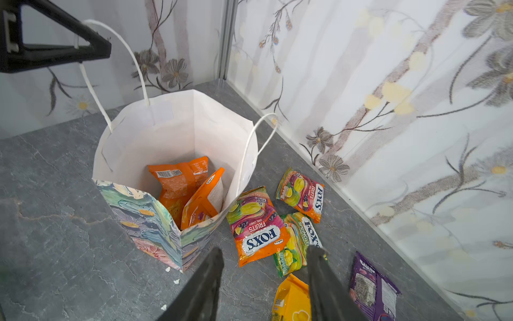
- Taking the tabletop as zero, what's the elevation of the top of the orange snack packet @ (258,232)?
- Its top is 4.9 cm up.
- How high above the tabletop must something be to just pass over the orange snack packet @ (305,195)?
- It reaches 4.5 cm.
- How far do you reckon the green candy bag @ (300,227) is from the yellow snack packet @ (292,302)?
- Looks like 16.7 cm.
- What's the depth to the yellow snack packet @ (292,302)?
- 35.5 cm, roughly.
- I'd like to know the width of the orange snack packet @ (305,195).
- Maybe 14.0 cm.
